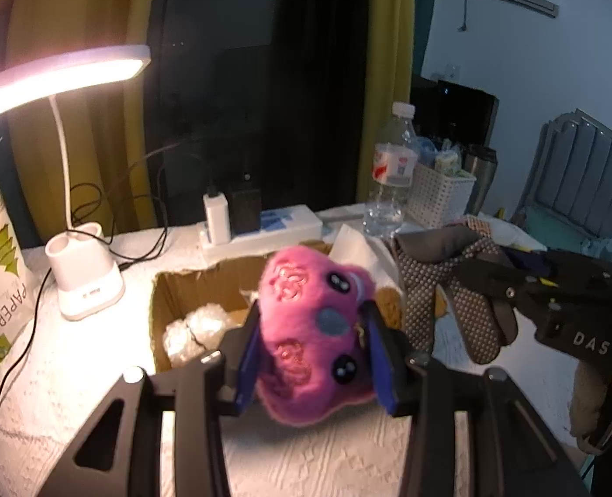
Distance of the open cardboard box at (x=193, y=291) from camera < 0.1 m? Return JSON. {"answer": false}
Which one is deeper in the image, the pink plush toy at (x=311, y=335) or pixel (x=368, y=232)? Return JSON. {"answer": "pixel (x=368, y=232)"}
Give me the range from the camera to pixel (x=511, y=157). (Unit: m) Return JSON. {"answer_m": 1.483}
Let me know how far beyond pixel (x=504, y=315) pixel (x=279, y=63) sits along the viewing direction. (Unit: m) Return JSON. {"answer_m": 0.560}
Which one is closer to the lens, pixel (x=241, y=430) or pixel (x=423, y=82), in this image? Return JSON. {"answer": "pixel (x=241, y=430)"}
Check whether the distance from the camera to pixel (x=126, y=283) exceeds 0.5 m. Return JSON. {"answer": false}
